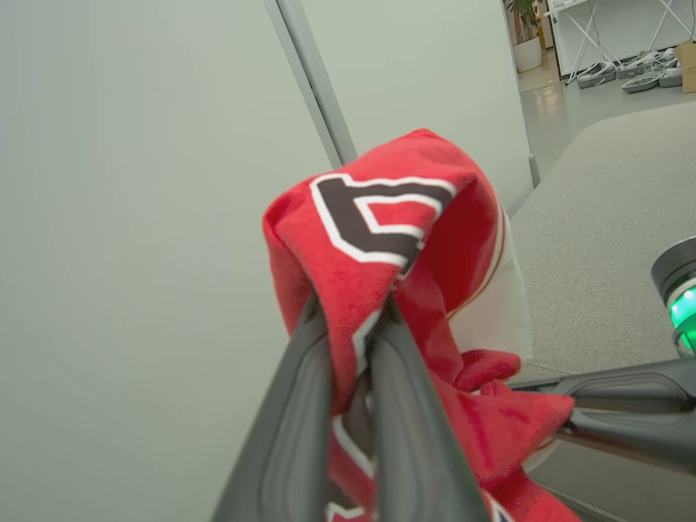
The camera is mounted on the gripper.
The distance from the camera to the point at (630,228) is 56.0 cm.
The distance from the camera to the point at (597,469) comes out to 42.5 cm.
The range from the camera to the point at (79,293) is 43.4 cm.
